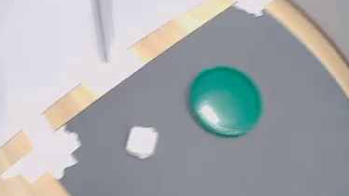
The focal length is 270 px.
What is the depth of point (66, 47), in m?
0.23
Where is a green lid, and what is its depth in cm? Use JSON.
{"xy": [226, 102], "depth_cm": 28.1}
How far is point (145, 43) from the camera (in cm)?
32.5
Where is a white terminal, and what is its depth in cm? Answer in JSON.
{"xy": [142, 141], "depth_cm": 25.1}
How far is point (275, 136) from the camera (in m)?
0.26
